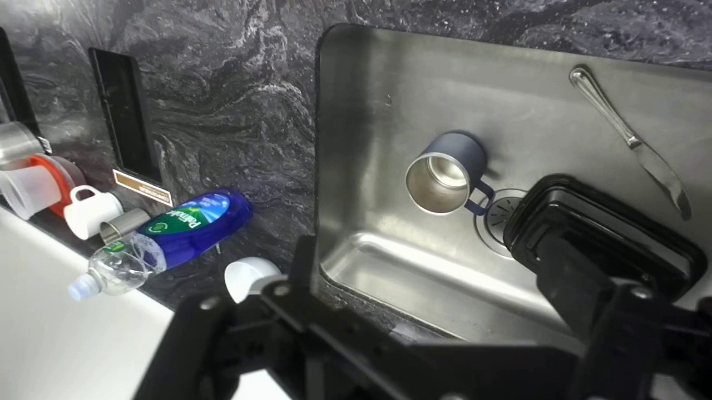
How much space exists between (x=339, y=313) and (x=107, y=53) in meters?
0.832

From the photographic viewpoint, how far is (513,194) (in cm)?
59.6

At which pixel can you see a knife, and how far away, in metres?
[608,117], 0.494 metres

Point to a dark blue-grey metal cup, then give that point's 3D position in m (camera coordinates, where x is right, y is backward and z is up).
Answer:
(464, 153), at (0.145, -0.545, 0.066)

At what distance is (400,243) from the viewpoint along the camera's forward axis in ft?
2.428

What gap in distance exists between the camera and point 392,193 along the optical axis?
2.318ft

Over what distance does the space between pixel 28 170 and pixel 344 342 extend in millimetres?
1090

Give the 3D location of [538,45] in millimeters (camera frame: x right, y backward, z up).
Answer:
(168, -376, 145)

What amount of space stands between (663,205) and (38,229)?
1.317 meters

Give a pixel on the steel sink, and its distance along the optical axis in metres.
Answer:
(383, 94), 0.638 metres

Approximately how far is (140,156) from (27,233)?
513 mm

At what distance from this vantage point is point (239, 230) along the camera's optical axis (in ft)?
2.422

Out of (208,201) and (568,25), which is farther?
(208,201)

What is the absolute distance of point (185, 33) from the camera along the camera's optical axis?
0.611 metres

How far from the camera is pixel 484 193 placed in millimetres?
620

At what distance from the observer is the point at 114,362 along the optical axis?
0.860m

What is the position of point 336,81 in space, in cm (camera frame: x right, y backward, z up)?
(-2.7, -57.2, 17.0)

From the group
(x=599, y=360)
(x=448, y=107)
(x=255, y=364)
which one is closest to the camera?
(x=599, y=360)

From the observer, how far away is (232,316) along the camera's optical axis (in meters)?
0.108

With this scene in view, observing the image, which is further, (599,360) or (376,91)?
(376,91)
